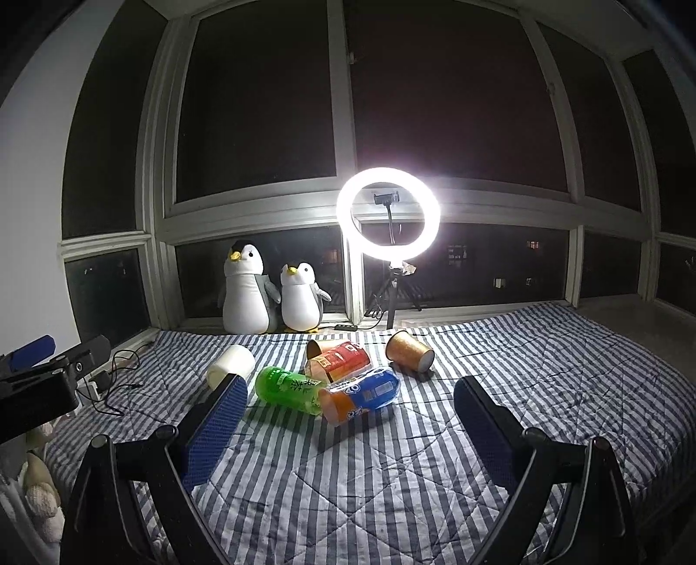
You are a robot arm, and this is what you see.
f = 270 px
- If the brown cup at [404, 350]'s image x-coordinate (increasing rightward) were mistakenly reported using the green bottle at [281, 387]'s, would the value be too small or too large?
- too small
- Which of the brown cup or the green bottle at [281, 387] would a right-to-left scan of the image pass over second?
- the green bottle
